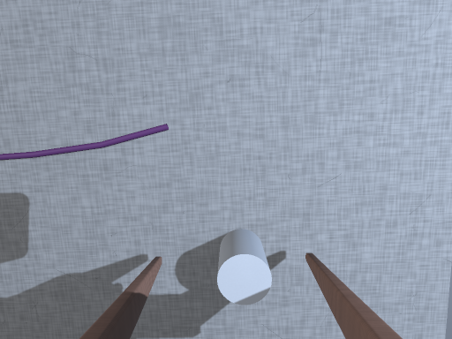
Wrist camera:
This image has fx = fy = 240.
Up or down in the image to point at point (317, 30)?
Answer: up
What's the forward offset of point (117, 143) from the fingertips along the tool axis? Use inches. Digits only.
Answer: 0.6
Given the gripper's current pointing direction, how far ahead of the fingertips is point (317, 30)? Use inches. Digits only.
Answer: 0.7
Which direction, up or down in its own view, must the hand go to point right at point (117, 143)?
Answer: up
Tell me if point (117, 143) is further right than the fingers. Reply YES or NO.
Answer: NO
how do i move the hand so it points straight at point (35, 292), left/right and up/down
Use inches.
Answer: left 5.1, then down 1.3
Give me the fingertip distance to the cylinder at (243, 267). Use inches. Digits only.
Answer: 0.8
